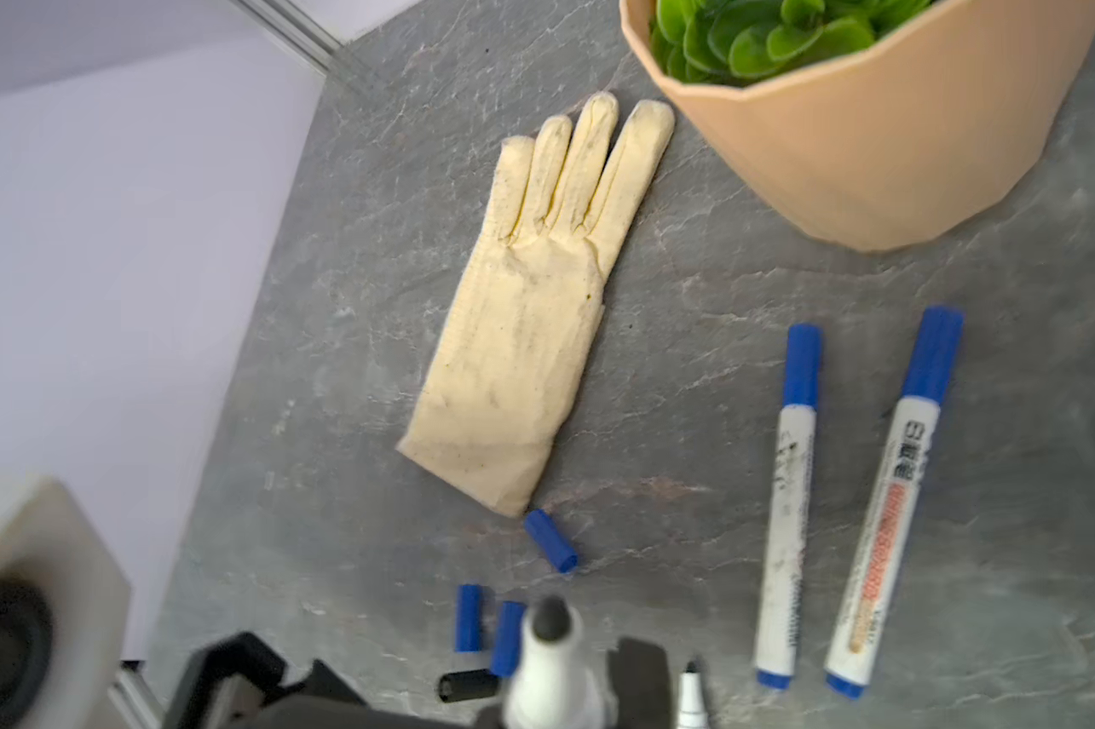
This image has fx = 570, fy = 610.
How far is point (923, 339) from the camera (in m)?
0.21
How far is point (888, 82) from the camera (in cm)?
14.3
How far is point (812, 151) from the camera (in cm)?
17.0
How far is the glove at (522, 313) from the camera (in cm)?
33.1
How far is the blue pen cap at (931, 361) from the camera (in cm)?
20.2
